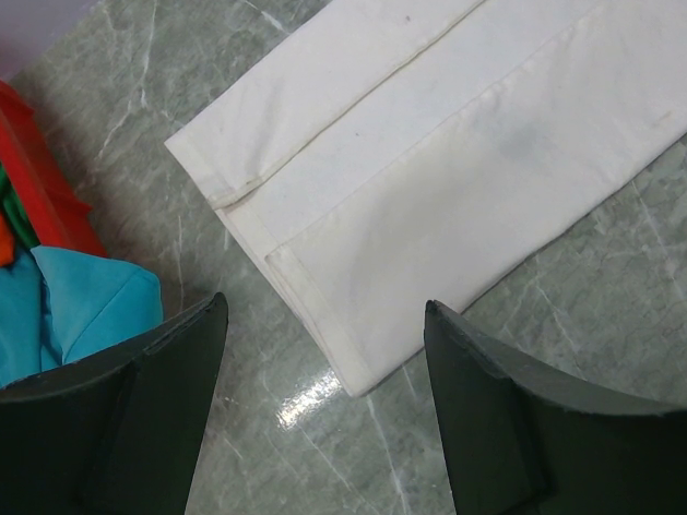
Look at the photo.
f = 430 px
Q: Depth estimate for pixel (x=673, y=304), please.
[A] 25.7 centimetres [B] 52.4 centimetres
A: [A]
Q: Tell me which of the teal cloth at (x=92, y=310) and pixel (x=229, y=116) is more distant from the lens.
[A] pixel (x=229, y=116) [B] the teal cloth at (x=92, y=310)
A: [A]
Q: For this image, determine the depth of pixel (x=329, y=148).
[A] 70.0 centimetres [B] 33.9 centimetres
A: [B]
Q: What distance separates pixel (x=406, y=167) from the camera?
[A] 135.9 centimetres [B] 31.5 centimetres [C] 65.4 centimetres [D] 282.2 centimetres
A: [B]
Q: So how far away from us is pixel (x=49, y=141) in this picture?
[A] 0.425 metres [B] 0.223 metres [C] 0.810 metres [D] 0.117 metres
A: [A]
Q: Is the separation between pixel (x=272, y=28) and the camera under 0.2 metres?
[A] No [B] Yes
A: [A]
